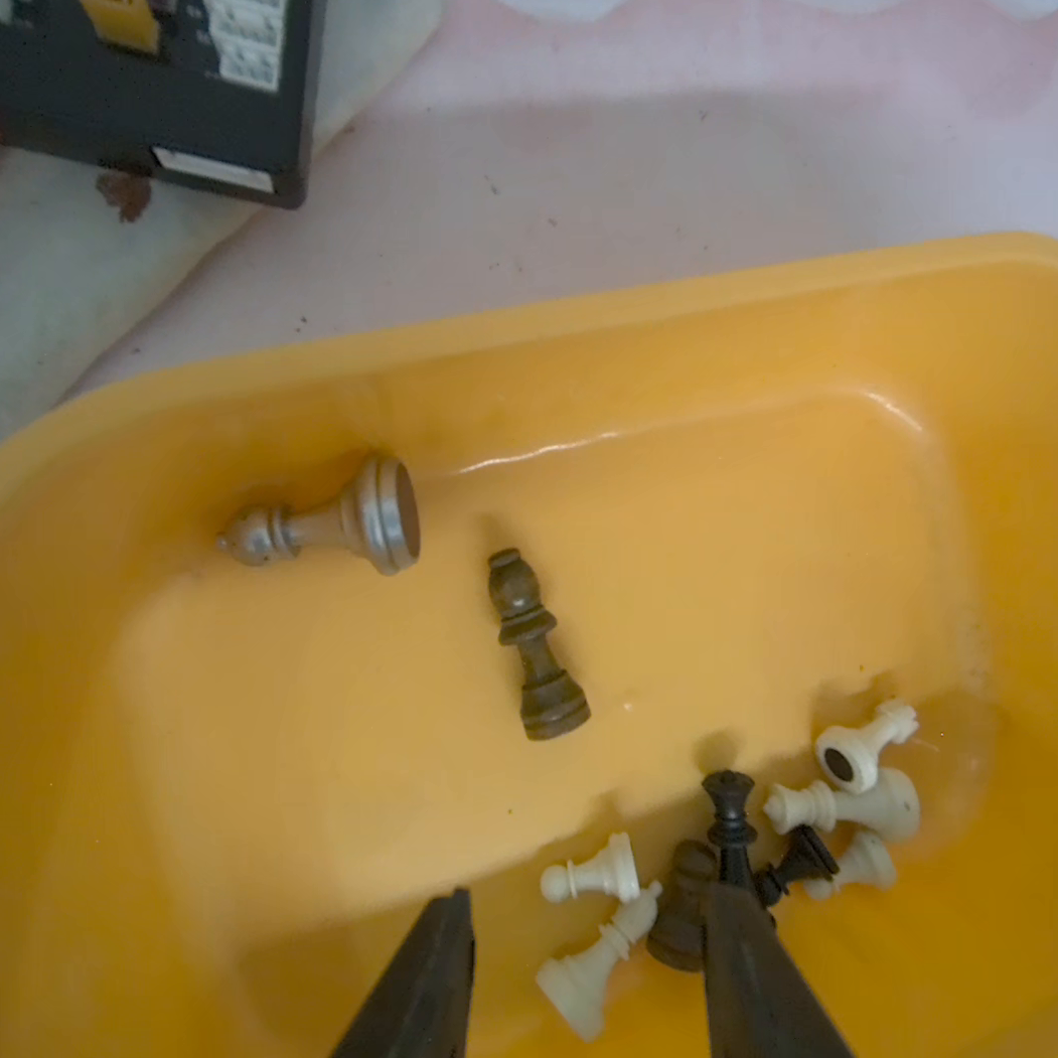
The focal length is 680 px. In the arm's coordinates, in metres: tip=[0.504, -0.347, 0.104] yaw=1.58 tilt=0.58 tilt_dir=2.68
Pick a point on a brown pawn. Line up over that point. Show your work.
Brown pawn: at (552, 697)
Spot straight below the gripper: (502, 782)
Error right in the image ≈ 0.011 m
Error up in the image ≈ 0.021 m
Image right, in the arm's axes = (cos(yaw), sin(yaw)) = (cos(1.58), sin(1.58)) = (-0.009, 1.000)
Image up, in the arm's axes = (-sin(yaw), cos(yaw)) = (-1.000, -0.009)
Move = error right × image right + error up × image up = 0.011 × (-0.009, 1.000) + 0.021 × (-1.000, -0.009) = (-0.021, 0.011) m
New position = tip + move = (0.504, -0.347) + (-0.021, 0.011) = (0.483, -0.336) m
Length of the move = √((-0.021)² + 0.011²) = 0.024 m
Lined up before moving (within 0.02 m)? 0.024 ≥ 0.02, so no
